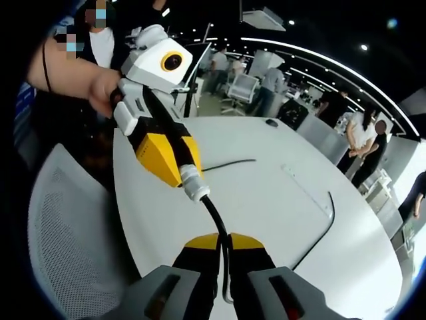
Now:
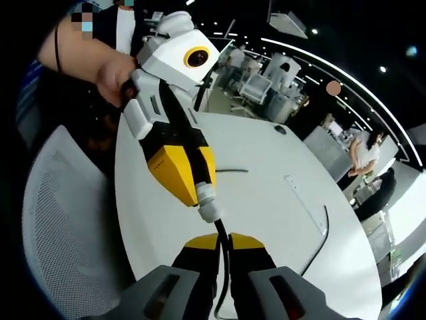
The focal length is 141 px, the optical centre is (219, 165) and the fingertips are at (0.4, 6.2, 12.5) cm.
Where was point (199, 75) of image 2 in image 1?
[177, 78]
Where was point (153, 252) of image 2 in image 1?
[157, 257]
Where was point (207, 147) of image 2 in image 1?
[190, 137]
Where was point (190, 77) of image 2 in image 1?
[169, 80]
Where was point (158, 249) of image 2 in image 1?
[162, 253]
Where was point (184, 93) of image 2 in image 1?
[166, 95]
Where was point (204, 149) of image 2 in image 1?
[186, 138]
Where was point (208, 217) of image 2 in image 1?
[193, 193]
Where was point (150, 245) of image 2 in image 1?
[153, 248]
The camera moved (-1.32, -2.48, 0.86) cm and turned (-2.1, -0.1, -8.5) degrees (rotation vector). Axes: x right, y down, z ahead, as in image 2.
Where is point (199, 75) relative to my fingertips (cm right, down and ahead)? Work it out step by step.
Match in image 1: (177, 78)
Lens distortion: too large to triangulate
Depth ≈ 13.5 cm
Right of the camera ≈ -2.3 cm
Down from the camera ≈ -10.2 cm
From the fingertips = (right, down, depth) - fingertips = (-2.3, -10.2, 13.5) - (0.4, 6.2, 12.5) = (-2.7, -16.4, 1.0) cm
If I closed now, would that point be between the fingertips? no
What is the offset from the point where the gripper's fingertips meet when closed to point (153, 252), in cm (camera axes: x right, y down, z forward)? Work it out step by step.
Match in image 1: (157, 257)
Lens distortion: too large to triangulate
Depth ≈ 20.9 cm
Right of the camera ≈ -12.5 cm
Down from the camera ≈ 16.3 cm
From the fingertips = (right, down, depth) - fingertips = (-12.5, 16.3, 20.9) - (0.4, 6.2, 12.5) = (-12.9, 10.1, 8.4) cm
If I closed now, would that point be between the fingertips? no
